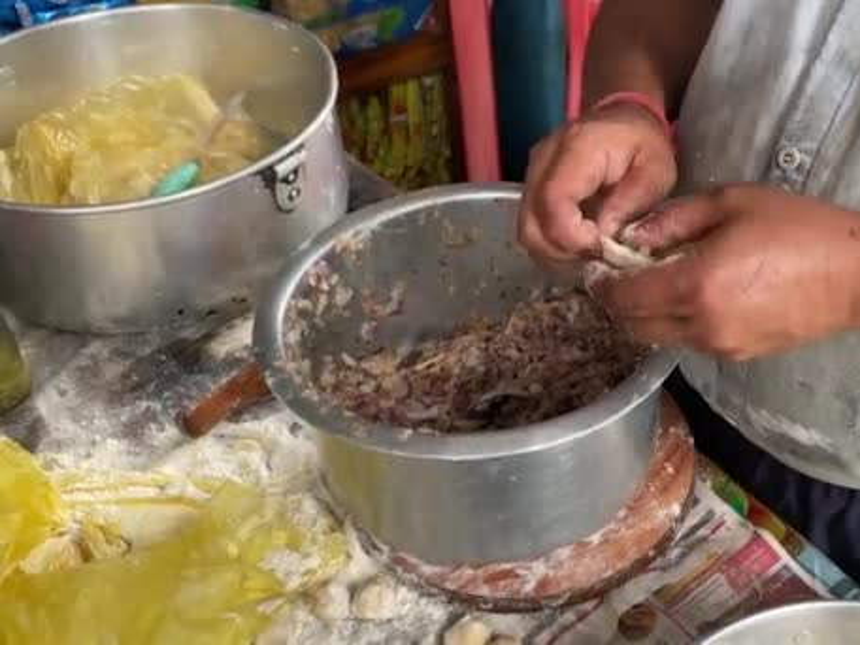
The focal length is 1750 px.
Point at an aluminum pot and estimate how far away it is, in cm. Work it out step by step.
Position in the image: (444, 468)
Endpoints: (319, 234), (572, 540)
Size in the image = √((572 − 319)² + (540 − 234)²) = 397 px
Real size ≈ 27.2 cm
Distance from the camera = focal length × real size ÷ size in the image = 1750 × 27.2 ÷ 397 = 119.9 cm
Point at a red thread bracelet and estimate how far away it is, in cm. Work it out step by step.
Position in the image: (638, 104)
Endpoints: (606, 97), (672, 125)
Size in the image = √((672 − 606)² + (125 − 97)²) = 72 px
Real size ≈ 5.2 cm
Distance from the camera = focal length × real size ÷ size in the image = 1750 × 5.2 ÷ 72 = 126.4 cm
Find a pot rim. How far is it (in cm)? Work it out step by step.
Position in the image: (423, 440)
Endpoints: (261, 297), (619, 417)
Size in the image = √((619 − 261)² + (417 − 297)²) = 378 px
Real size ≈ 24.8 cm
Distance from the camera = focal length × real size ÷ size in the image = 1750 × 24.8 ÷ 378 = 114.8 cm
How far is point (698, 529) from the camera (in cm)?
125.7
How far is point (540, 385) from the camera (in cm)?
131.0
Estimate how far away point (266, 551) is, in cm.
124.7
